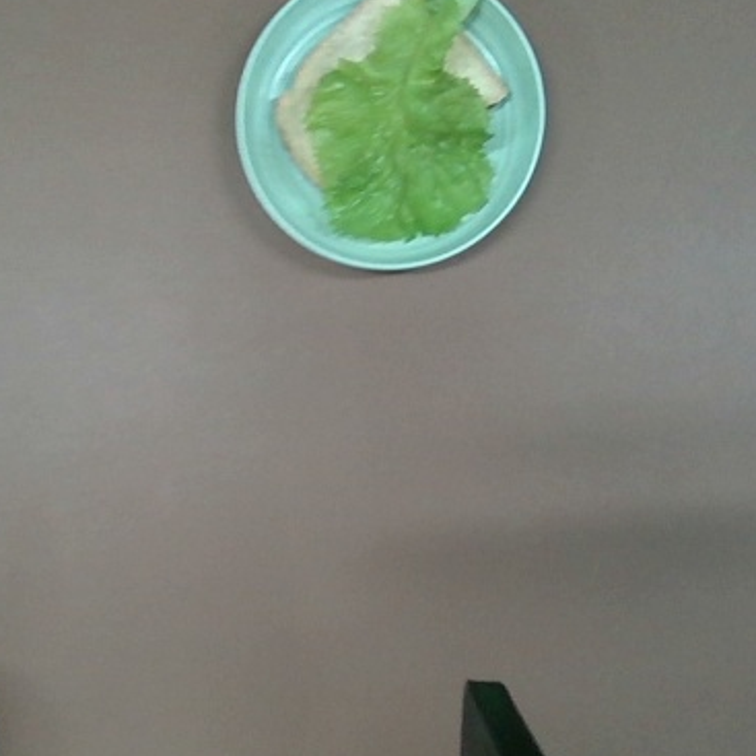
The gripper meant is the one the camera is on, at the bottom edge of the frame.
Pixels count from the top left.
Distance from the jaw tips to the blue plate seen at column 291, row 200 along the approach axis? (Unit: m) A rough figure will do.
~0.39 m
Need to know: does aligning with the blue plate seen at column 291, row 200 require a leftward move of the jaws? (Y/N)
N
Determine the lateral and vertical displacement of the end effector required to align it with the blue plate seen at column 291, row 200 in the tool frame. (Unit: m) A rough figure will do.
0.02 m to the right; 0.18 m up
